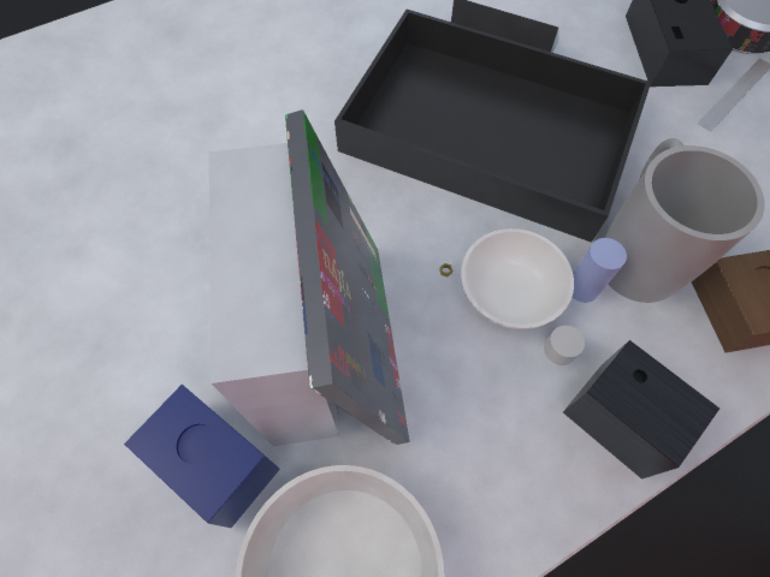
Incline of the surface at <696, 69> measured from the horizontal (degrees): 90
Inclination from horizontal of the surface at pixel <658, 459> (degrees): 89
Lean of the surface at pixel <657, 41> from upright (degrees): 0
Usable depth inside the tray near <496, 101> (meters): 0.036
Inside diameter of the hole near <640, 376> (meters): 0.009
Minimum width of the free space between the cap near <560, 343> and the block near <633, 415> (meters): 0.017
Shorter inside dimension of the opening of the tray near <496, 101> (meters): 0.152
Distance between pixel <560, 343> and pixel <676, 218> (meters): 0.147
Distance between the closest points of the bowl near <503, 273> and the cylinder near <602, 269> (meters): 0.004
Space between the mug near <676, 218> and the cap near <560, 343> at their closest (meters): 0.058
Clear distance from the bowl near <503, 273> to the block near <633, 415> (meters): 0.046
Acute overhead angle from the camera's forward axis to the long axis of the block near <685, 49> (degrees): 3
